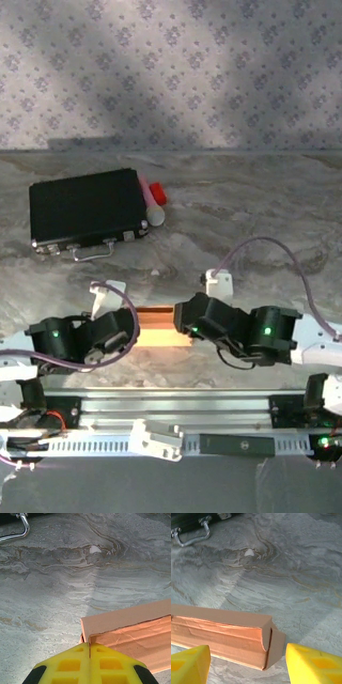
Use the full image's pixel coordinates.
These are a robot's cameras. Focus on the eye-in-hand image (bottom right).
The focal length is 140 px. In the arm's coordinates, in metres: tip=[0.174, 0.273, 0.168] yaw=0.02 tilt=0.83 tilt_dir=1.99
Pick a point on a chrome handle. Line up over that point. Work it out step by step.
Chrome handle: at (191, 541)
Going straight down, the gripper lands at: (267, 647)
Gap right in the image ≈ -0.208 m
Gap up in the image ≈ 0.260 m
Image right, in the arm's axes = (cos(yaw), sin(yaw)) = (cos(0.02), sin(0.02)) = (1.000, 0.020)
Image up, in the arm's axes = (-sin(yaw), cos(yaw)) = (-0.020, 1.000)
Move = gap right · image right + gap up · image up = -0.208 · (1.000, 0.020) + 0.260 · (-0.020, 1.000) = (-0.213, 0.256) m
New position = tip + move = (0.174, 0.273) + (-0.213, 0.256) = (-0.039, 0.529) m
Length of the move = √((-0.213)² + 0.256²) = 0.333 m
Lined up before the move (within 0.02 m)? 0.333 ≥ 0.02, so no
